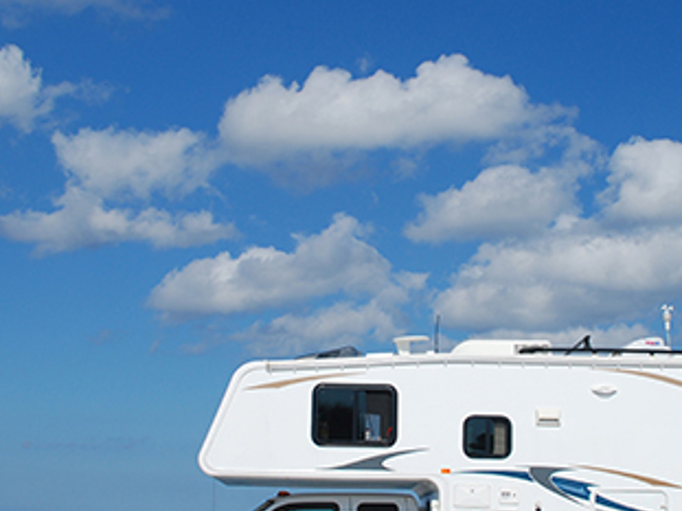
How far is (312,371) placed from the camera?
32.9 ft

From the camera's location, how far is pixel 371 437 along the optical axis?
9.84m

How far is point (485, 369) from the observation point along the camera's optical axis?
9.88 meters

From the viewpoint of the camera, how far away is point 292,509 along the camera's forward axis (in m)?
9.89

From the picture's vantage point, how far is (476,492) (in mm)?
9635

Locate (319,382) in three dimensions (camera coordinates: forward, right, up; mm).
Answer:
(9969, -191, -1150)

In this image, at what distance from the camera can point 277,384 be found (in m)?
10.0

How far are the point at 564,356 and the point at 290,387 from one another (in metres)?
2.50

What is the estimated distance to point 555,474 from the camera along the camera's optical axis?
31.6 feet

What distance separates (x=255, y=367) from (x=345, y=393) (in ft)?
2.81

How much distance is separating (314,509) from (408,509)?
84 cm

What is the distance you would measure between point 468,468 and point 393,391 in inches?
37.5

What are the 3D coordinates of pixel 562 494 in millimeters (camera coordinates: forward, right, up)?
(9594, 1959, -2125)

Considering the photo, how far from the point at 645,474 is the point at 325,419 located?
2910mm

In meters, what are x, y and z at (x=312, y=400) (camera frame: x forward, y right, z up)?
(9.94, -0.25, -1.30)

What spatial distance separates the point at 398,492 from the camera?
32.6ft

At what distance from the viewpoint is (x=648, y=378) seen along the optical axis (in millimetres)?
9816

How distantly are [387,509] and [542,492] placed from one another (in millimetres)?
1402
